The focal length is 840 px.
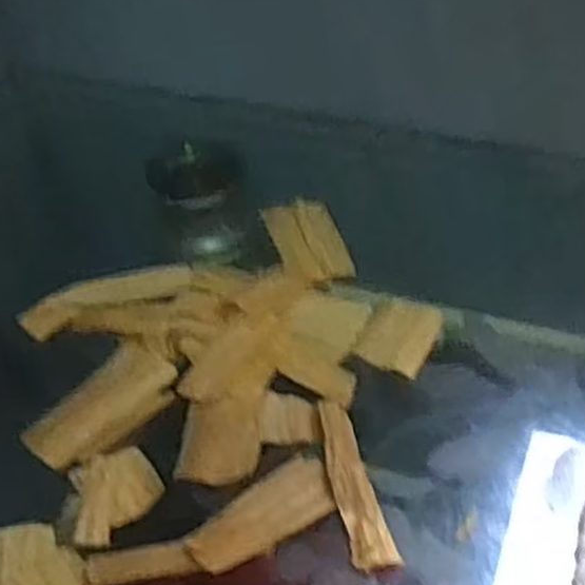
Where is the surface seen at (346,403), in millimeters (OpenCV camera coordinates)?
(29, 58, 425)

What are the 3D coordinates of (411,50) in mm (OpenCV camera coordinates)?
(81, -158, 568)

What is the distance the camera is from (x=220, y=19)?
617 mm

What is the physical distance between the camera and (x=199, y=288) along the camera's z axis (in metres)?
0.488

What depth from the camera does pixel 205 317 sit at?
1.542ft

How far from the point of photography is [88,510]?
1.283ft

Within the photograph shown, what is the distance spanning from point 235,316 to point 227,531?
130 mm

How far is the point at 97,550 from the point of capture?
0.381m

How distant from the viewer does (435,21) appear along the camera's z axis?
548 millimetres

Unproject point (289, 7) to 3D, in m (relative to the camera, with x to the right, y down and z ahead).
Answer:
(0.001, -0.189, 0.592)

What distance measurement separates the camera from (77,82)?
68.1cm

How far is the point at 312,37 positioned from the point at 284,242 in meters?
0.165

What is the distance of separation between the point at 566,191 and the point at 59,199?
15.72 inches

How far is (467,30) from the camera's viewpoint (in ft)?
1.780

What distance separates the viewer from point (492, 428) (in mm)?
412
